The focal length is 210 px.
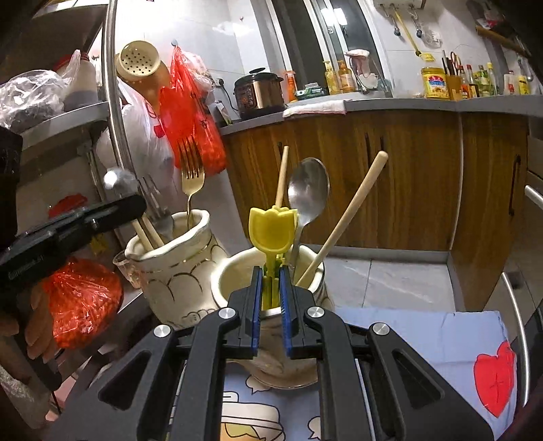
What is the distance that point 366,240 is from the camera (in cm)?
95.2

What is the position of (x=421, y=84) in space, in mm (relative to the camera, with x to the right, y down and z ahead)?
(890, -808, 765)

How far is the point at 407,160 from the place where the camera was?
0.685 meters

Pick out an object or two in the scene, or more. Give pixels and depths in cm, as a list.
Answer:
- yellow utensil (272, 231): 10.8 cm

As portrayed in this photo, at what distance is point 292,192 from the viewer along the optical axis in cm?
16.0

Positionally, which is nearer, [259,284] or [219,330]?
[219,330]

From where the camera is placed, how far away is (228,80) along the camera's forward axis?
1.086 m

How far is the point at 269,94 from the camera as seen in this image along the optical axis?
0.983 meters

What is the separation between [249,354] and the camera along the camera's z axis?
65 millimetres

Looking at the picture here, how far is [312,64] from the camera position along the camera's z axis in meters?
1.201

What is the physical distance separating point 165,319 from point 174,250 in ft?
0.216

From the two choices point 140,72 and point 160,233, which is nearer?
point 160,233

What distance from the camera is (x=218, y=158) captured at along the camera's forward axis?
871 mm

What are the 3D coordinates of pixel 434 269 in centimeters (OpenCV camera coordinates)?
(83.2, 23.4, 78.9)

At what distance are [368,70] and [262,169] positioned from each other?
0.852 metres

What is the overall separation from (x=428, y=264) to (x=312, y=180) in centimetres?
107.3

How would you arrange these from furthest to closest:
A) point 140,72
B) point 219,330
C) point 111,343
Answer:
point 140,72, point 111,343, point 219,330

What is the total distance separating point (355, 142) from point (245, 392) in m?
0.875
